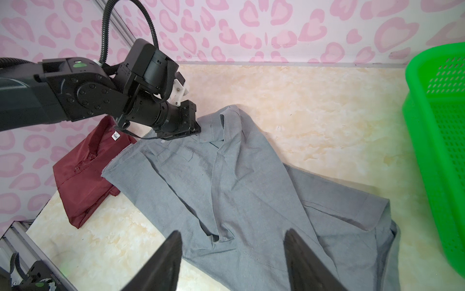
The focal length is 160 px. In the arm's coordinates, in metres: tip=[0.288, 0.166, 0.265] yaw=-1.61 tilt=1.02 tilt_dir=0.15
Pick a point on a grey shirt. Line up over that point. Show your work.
Grey shirt: pixel (210, 184)
Spot straight below the gripper: (268, 244)
Gap right in the image ≈ -0.121 m
Gap up in the image ≈ 0.118 m
Image right, in the arm's axes = (cos(yaw), sin(yaw)) = (cos(-1.61), sin(-1.61)) = (-0.039, -0.999)
Image up, in the arm's axes = (-sin(yaw), cos(yaw)) = (0.999, -0.039)
Move = gap right × image right + gap up × image up = -0.121 × (-0.039, -0.999) + 0.118 × (0.999, -0.039) = (0.123, 0.116) m
New position = tip + move = (0.288, 0.166) + (0.123, 0.116) = (0.411, 0.282) m
Length of the move = √(0.123² + 0.116²) = 0.169 m
Lined up already (within 0.02 m)? 0.169 ≥ 0.02, so no
